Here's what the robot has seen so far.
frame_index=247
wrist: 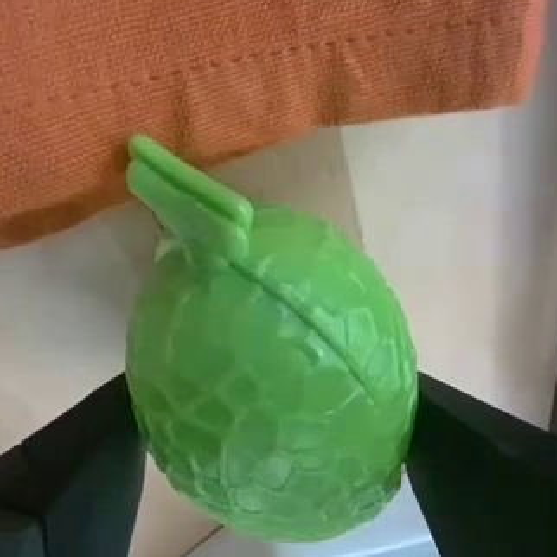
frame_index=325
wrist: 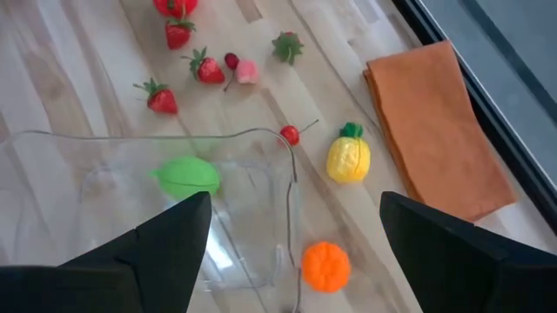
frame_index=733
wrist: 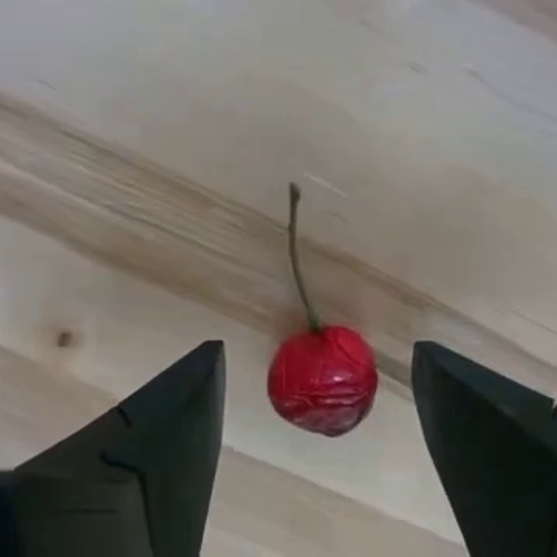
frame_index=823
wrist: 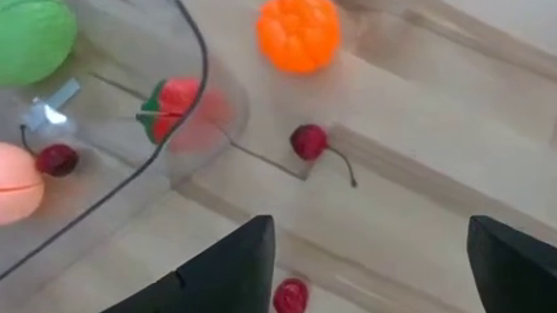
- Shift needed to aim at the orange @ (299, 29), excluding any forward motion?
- Left: 37 mm; up: 42 mm
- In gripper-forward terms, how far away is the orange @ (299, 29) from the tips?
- About 161 mm
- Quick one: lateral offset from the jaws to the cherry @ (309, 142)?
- Left: 32 mm
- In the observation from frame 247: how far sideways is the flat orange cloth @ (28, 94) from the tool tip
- Left: 35 mm
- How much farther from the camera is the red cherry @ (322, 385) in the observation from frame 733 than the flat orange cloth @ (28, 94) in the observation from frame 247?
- 34 mm
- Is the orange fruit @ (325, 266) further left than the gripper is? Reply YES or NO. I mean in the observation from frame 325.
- NO
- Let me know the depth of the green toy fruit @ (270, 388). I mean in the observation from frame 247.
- About 75 mm
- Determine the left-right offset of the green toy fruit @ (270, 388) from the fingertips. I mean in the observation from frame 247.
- Left: 6 mm
